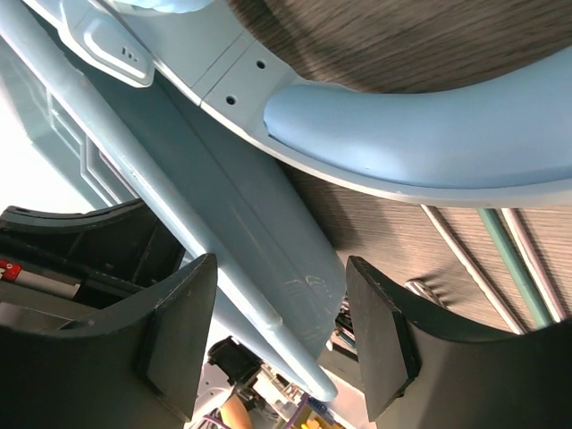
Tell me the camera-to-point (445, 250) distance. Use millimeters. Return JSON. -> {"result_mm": 187}
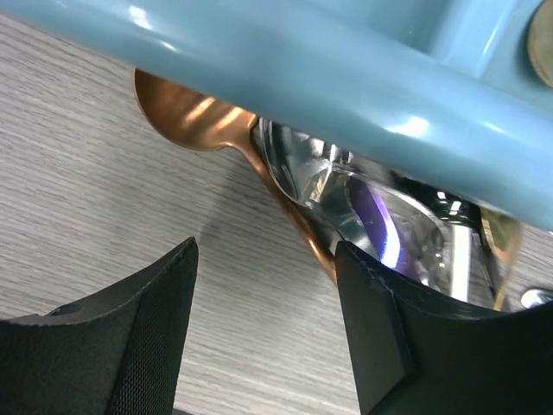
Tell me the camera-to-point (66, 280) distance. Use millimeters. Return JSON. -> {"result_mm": 154}
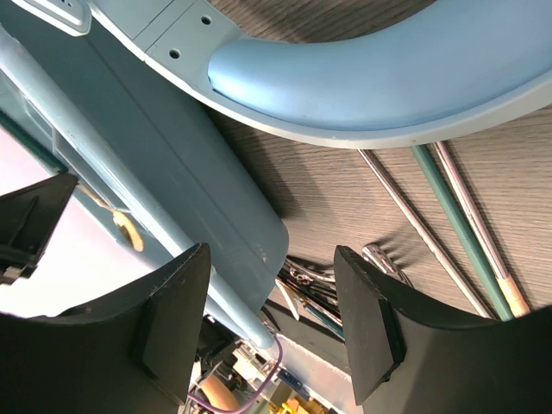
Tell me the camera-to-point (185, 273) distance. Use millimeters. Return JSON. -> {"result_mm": 106}
